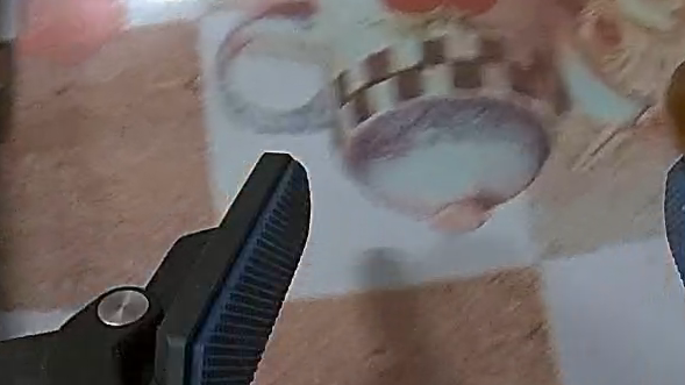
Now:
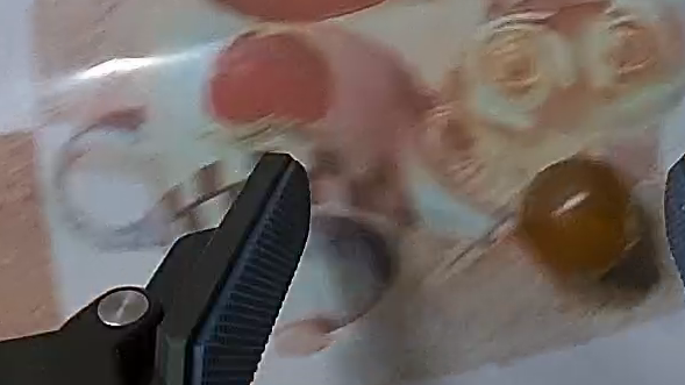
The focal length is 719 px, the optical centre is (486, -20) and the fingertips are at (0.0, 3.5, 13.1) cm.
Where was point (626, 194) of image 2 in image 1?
out of view
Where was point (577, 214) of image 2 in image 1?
out of view
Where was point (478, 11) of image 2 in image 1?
out of view
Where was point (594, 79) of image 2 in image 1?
out of view
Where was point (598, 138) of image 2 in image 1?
out of view
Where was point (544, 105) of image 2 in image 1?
[682, 8]
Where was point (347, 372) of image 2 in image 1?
[502, 248]
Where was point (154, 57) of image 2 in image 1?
out of view
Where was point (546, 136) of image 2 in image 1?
[684, 35]
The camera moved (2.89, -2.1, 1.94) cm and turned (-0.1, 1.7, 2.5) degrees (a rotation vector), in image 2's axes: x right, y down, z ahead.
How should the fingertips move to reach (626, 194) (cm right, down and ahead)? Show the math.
In image 1: out of view, so can't triangulate
Estimated depth ≈ 12.6 cm
Right of the camera ≈ 2.6 cm
Down from the camera ≈ 3.9 cm
Offset = (right, down, depth) - fingertips = (2.6, 3.9, 12.6) - (0.0, 3.5, 13.1) = (2.6, 0.4, -0.5) cm
Would the fingertips close on that exact spot? maybe
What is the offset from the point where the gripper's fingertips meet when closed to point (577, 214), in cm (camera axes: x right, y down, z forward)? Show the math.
In image 1: out of view, so can't triangulate
Estimated depth ≈ 12.1 cm
Right of the camera ≈ 1.6 cm
Down from the camera ≈ 4.1 cm
Offset = (right, down, depth) - fingertips = (1.6, 4.1, 12.1) - (0.0, 3.5, 13.1) = (1.6, 0.6, -1.0) cm
Would the fingertips close on that exact spot? yes
